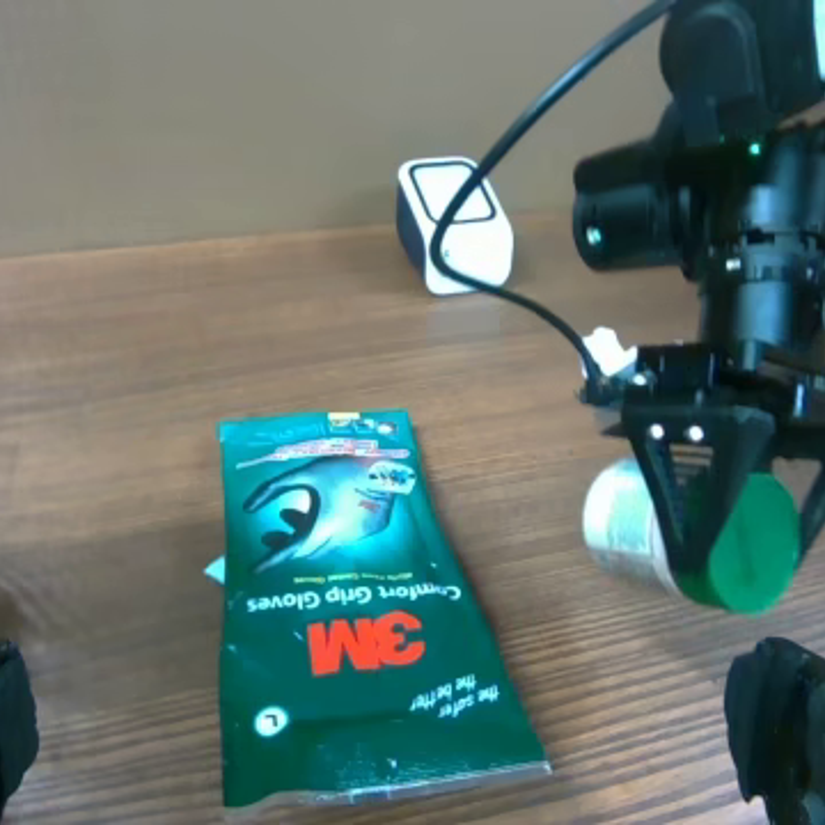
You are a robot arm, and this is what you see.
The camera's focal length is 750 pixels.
Question: Is the fingertip distance to the tub at (759, 551) shorter than 10 centimetres? Write 1 for yes and 0 for no.
Answer: 0

